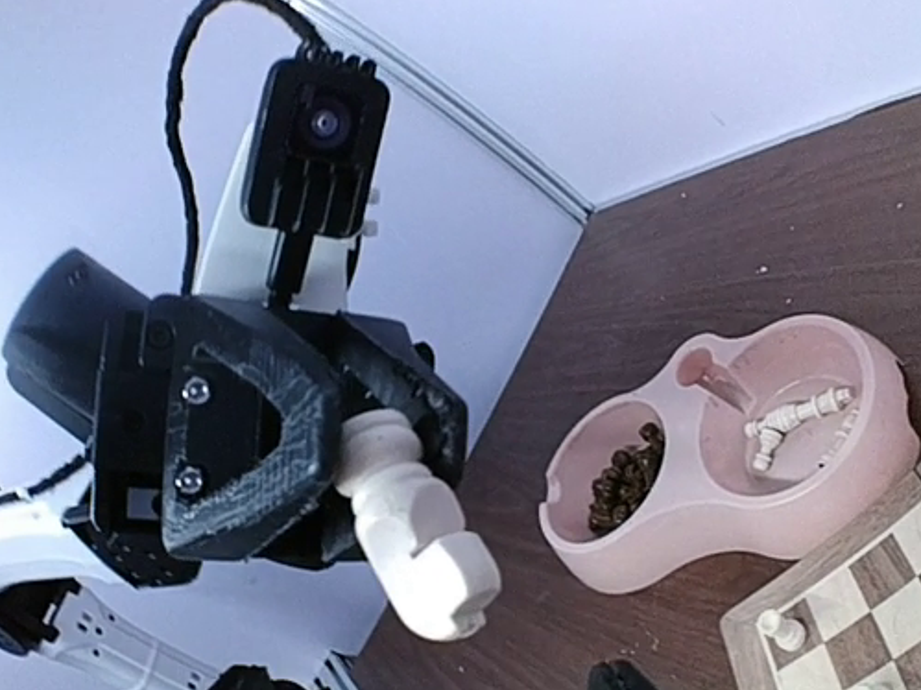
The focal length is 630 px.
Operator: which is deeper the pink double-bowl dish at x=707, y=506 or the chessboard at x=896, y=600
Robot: the pink double-bowl dish
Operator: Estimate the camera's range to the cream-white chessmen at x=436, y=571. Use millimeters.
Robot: approx. 84 mm
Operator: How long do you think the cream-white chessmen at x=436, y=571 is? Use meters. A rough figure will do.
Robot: approx. 0.04 m
